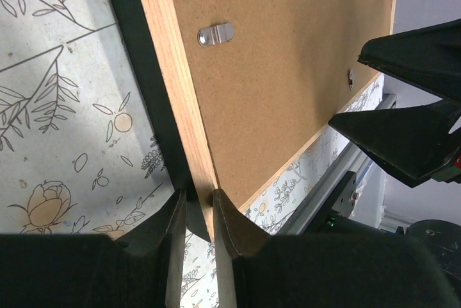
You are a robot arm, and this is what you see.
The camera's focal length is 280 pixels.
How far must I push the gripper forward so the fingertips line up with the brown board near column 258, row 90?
approx. 5.1 cm
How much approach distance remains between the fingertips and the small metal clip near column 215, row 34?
approx. 4.4 cm
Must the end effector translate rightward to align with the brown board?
yes
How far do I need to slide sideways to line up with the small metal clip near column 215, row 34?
right by 0.7 cm
